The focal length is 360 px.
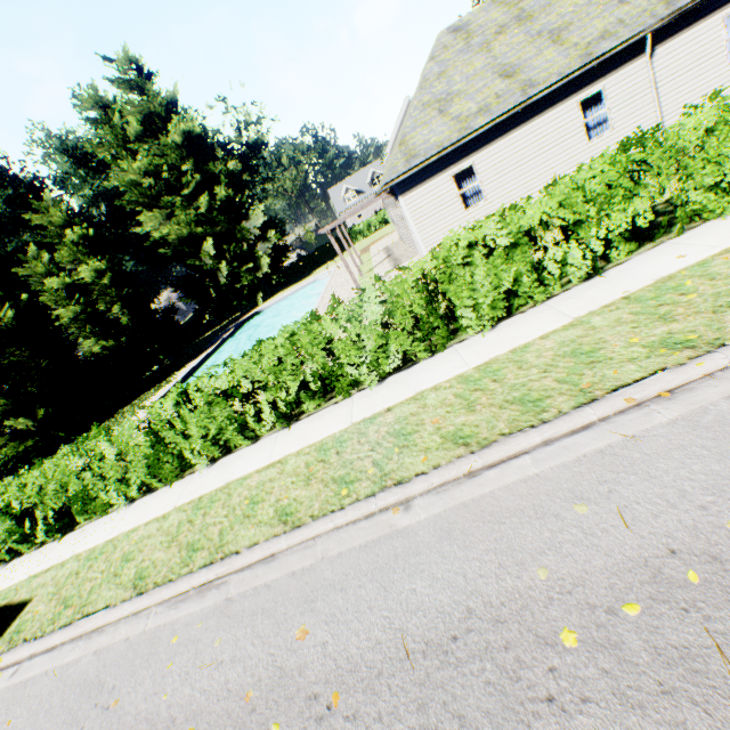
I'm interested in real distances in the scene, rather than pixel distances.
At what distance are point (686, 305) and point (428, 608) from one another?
4820 mm

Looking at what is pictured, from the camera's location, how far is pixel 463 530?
3.65 metres

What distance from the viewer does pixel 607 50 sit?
12.5 meters

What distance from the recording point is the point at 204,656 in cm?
393

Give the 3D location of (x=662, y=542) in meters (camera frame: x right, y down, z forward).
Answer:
(2.22, 1.32, 2.72)

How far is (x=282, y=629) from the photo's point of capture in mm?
3732

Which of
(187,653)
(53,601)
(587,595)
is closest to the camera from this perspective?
(587,595)

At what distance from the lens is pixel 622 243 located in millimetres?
6422

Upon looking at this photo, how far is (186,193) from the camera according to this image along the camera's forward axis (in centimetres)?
3491

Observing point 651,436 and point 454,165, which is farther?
point 454,165

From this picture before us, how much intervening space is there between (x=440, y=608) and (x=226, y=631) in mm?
2551

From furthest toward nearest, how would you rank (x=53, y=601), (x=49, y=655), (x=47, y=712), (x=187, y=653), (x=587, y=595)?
1. (x=53, y=601)
2. (x=49, y=655)
3. (x=47, y=712)
4. (x=187, y=653)
5. (x=587, y=595)

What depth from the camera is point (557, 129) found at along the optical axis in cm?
1363

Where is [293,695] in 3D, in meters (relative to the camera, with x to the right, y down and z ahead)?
(-0.61, 2.82, 3.12)

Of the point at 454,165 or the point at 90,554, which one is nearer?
the point at 90,554

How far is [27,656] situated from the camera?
5.54m

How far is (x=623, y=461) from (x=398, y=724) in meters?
2.86

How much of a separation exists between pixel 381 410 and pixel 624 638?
4.32 m

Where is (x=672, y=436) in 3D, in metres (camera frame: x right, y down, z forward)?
(2.86, 0.66, 3.40)

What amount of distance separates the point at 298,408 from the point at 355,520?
4412 mm

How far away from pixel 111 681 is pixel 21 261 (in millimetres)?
42767

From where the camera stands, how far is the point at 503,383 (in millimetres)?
5199

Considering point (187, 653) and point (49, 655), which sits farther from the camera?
point (49, 655)
